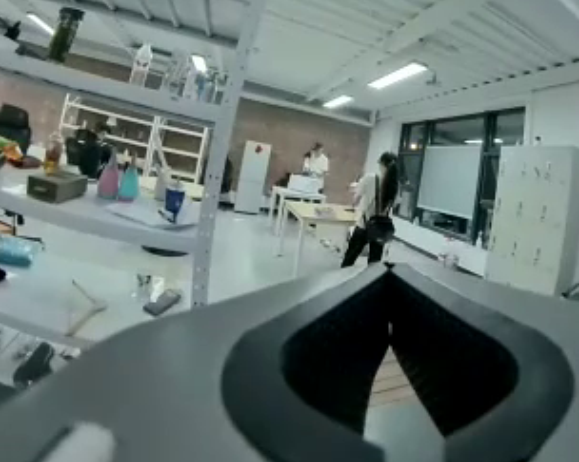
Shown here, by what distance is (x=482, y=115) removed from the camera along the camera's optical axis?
11.654 feet

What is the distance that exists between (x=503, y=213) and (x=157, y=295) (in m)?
3.23

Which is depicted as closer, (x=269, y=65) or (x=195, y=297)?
(x=195, y=297)

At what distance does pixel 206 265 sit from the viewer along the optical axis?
1.02 m

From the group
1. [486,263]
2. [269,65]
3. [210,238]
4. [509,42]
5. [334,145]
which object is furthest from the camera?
[334,145]

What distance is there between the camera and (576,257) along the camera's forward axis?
216.8 centimetres

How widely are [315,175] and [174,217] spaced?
15.305ft

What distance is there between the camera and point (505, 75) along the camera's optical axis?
104.73 inches

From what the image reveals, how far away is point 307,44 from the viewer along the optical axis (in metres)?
3.33

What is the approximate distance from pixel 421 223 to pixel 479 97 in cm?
261.7

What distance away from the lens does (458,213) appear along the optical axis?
423.9cm

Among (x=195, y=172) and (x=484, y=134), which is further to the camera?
(x=195, y=172)

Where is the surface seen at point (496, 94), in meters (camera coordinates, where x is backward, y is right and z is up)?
(-2.958, 2.810, 1.777)

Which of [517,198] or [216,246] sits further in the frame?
[216,246]

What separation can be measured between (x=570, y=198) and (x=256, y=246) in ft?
13.10

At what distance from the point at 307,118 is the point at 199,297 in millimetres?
5493

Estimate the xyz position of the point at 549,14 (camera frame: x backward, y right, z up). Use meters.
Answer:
(-1.023, 1.719, 1.396)

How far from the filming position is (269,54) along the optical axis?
397.4cm

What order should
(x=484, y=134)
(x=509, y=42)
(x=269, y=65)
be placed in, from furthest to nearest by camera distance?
(x=269, y=65)
(x=484, y=134)
(x=509, y=42)

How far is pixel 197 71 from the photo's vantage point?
2.848 feet

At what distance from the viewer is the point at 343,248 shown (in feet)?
15.32

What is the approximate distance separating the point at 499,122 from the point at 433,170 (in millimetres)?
1612

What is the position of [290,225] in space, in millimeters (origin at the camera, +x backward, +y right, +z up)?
(-5711, 14, 104)
